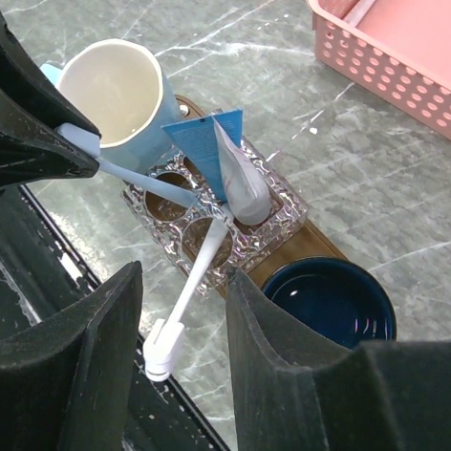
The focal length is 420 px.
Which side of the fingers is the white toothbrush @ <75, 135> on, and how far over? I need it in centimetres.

Something like 6.0 centimetres left.

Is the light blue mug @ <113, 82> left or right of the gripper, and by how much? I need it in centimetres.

About 6.2 centimetres left, I think.

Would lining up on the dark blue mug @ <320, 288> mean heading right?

yes

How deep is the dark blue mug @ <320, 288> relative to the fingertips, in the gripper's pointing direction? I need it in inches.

Estimated 3.8 inches.

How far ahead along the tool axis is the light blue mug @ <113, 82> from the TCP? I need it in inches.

Around 8.3 inches forward.

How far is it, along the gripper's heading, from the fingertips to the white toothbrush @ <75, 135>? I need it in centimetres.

Around 9.5 centimetres to go.

